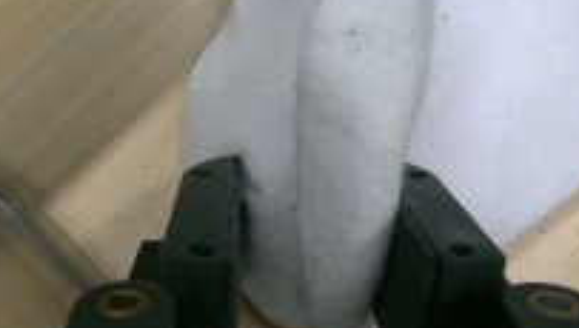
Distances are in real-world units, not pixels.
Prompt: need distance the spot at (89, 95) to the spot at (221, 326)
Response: about 2.5 in

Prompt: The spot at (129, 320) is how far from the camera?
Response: about 2.5 in

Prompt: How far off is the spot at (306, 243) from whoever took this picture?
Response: about 3.4 in

